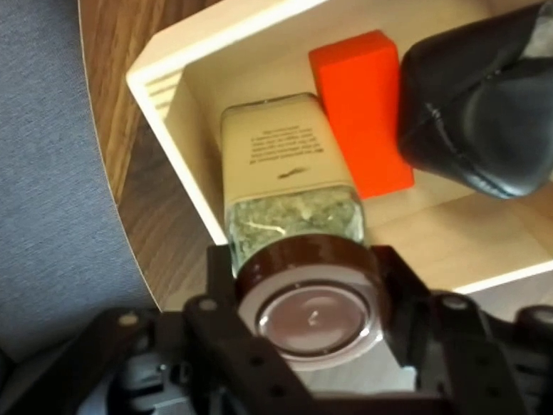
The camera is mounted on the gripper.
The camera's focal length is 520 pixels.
[request] Please tell me the depth of pixel x=232, y=309 as seen from the camera. Reply in plain English.
[reply] From where the picture was taken, pixel x=232, y=309 is about 12.4 cm away.
[request] I'm trying to tell which is farther from the camera, pixel x=70, y=28 or pixel x=430, y=114. Reply in plain English.
[reply] Looking at pixel x=70, y=28 and pixel x=430, y=114, the one further back is pixel x=70, y=28.
[request] What's the depth to pixel x=502, y=7? Reply in plain English.
[reply] Relative to the camera, pixel x=502, y=7 sits at a depth of 21.1 cm.
[request] Find the distance between pixel x=309, y=53 and the camera. Reply in plain English.
[reply] The camera sees pixel x=309, y=53 at a depth of 20.3 cm.
[request] What's the depth of pixel x=237, y=136 in this frame? Reply in plain English.
[reply] Pixel x=237, y=136 appears at a camera distance of 20.5 cm.
